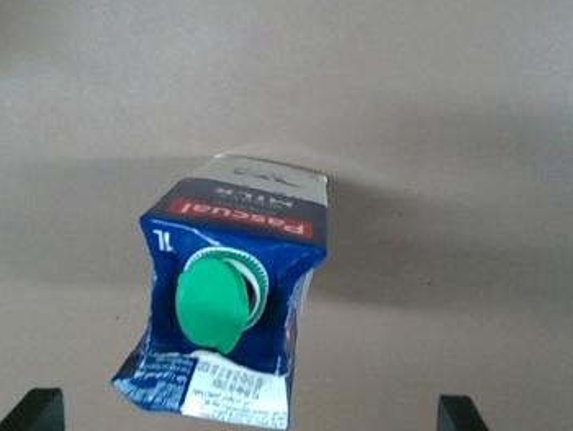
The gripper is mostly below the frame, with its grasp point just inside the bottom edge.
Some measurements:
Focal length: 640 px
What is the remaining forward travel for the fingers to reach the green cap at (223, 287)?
6.0 cm
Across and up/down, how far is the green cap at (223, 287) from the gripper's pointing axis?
1.4 cm left, then 2.3 cm up
